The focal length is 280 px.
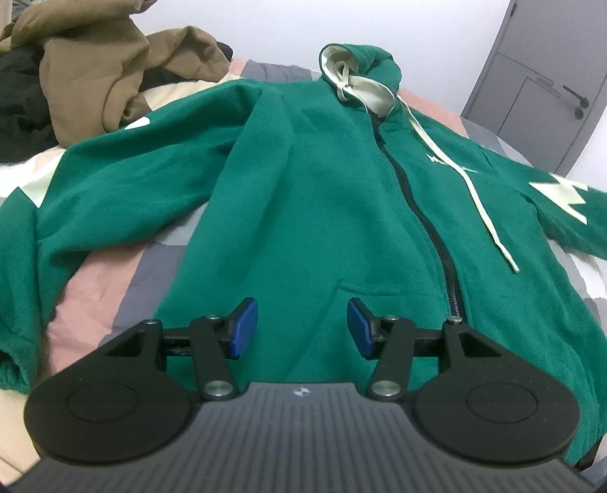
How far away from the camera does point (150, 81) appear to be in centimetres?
43.4

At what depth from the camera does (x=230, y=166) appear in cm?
24.5

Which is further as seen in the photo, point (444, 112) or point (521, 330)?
point (444, 112)

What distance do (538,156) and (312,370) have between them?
1.629 m

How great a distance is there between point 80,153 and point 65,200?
0.273ft

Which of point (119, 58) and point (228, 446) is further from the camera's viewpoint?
point (119, 58)

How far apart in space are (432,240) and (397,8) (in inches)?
65.72

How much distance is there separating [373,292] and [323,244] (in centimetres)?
5.7

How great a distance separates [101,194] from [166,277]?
0.318ft

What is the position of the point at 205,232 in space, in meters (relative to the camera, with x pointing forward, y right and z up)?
(0.200, -0.072, 0.007)

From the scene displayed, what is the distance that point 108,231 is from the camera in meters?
0.191

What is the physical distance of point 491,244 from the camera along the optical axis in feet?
0.958

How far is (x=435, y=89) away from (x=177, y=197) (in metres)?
1.918

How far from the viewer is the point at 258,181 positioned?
231 mm

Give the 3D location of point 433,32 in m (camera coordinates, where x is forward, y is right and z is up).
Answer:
(1.243, 0.802, 1.294)

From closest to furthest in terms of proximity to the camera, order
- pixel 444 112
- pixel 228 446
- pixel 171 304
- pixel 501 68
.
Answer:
pixel 228 446 < pixel 171 304 < pixel 444 112 < pixel 501 68

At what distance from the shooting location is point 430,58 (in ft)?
4.550

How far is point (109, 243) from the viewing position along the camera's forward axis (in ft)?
0.629

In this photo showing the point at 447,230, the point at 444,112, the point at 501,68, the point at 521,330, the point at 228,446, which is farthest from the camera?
the point at 501,68

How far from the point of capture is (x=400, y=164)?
1.277 feet

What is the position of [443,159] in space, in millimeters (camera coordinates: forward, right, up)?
(408, 229, 135)

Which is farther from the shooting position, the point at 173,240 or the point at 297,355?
the point at 173,240

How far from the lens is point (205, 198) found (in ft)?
0.889
